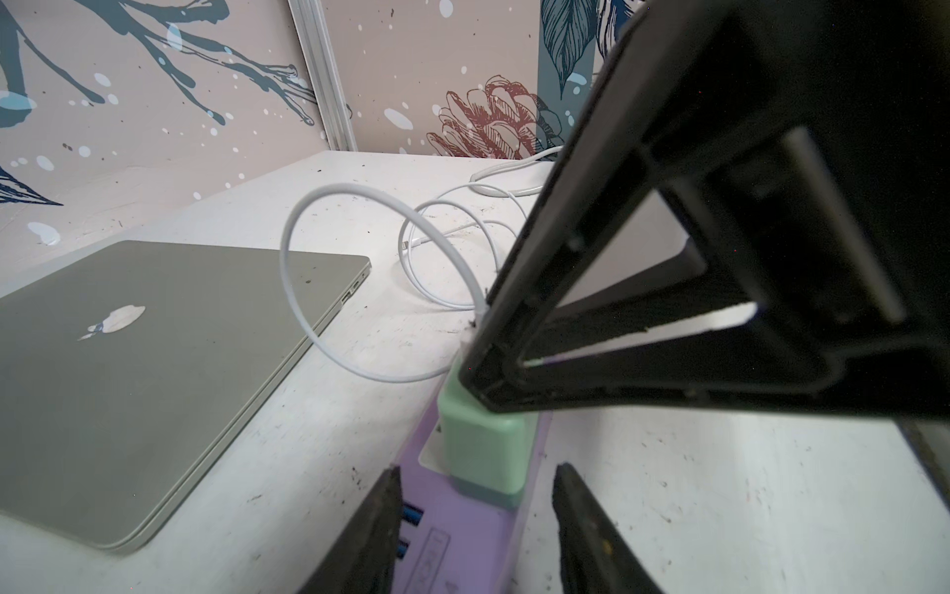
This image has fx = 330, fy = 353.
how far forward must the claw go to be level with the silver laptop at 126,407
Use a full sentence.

To be level with the silver laptop at 126,407, the gripper must still advance 7.1cm.

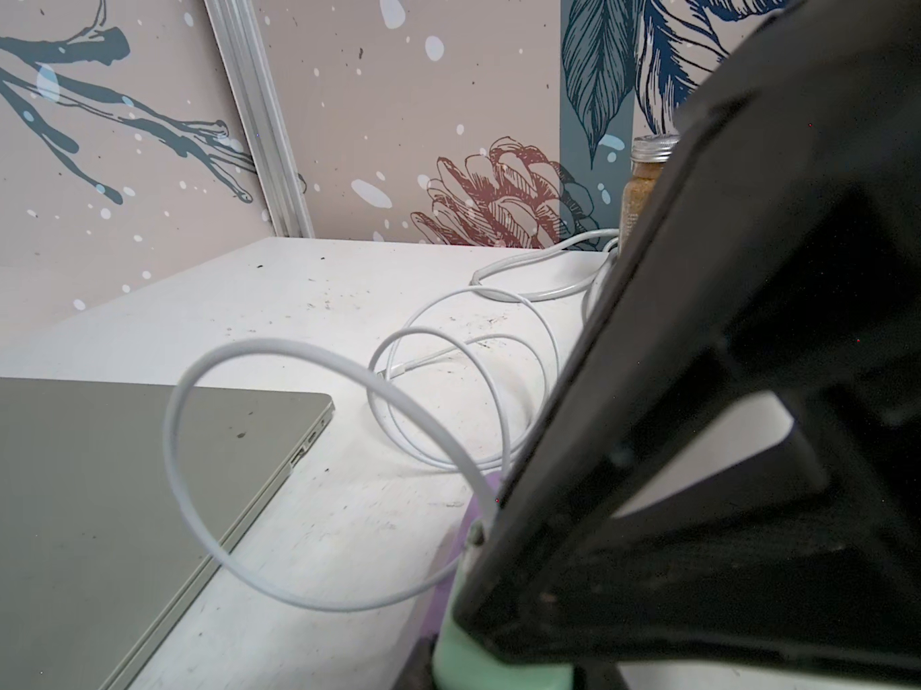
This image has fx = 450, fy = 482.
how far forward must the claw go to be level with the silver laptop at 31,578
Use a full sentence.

To be level with the silver laptop at 31,578, the gripper must still advance 6.7cm.

